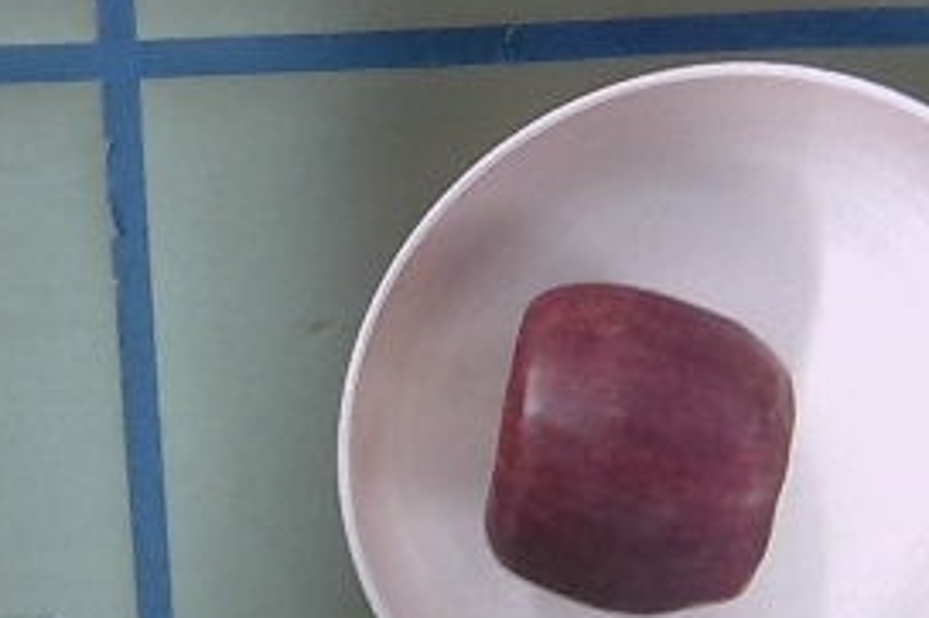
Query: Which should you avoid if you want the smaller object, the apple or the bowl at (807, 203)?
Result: the bowl
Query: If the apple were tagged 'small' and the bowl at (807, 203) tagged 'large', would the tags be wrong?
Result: no
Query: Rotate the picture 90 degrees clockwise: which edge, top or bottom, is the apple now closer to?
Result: bottom
